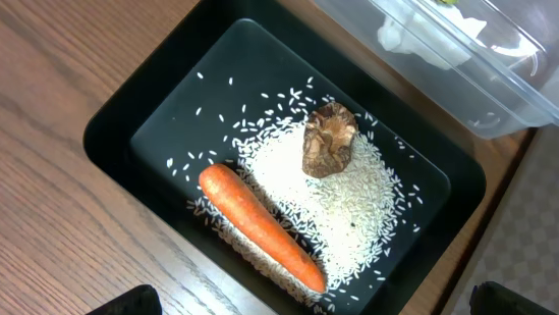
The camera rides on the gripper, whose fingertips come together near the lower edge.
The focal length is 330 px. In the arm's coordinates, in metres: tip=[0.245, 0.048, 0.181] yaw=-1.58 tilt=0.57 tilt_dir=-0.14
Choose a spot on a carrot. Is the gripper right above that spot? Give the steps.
Carrot: at (227, 192)
Going straight down, the gripper lands at: (298, 248)
Gap right in the image ~ -0.054 m
Gap up in the image ~ 0.044 m
Image right, in the arm's axes = (cos(yaw), sin(yaw)) = (cos(-1.58), sin(-1.58)) = (-0.009, -1.000)
Image up, in the arm's axes = (-sin(yaw), cos(yaw)) = (1.000, -0.009)
Move = gap right * image right + gap up * image up = -0.054 * (-0.009, -1.000) + 0.044 * (1.000, -0.009) = (0.044, 0.054) m
New position = tip + move = (0.245, 0.048) + (0.044, 0.054) = (0.289, 0.102) m
Length of the move = sqrt(0.044**2 + 0.054**2) = 0.070 m
Lined up (within 0.02 m)? 0.070 >= 0.02, so no
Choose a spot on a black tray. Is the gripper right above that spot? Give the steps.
Black tray: at (240, 40)
Going straight down, the gripper lands at: (298, 248)
Gap right in the image ~ -0.053 m
Gap up in the image ~ 0.183 m
Image right, in the arm's axes = (cos(yaw), sin(yaw)) = (cos(-1.58), sin(-1.58)) = (-0.009, -1.000)
Image up, in the arm's axes = (-sin(yaw), cos(yaw)) = (1.000, -0.009)
Move = gap right * image right + gap up * image up = -0.053 * (-0.009, -1.000) + 0.183 * (1.000, -0.009) = (0.183, 0.051) m
New position = tip + move = (0.245, 0.048) + (0.183, 0.051) = (0.428, 0.099) m
Length of the move = sqrt(0.183**2 + 0.051**2) = 0.190 m
Lined up (within 0.02 m)? 0.190 >= 0.02, so no
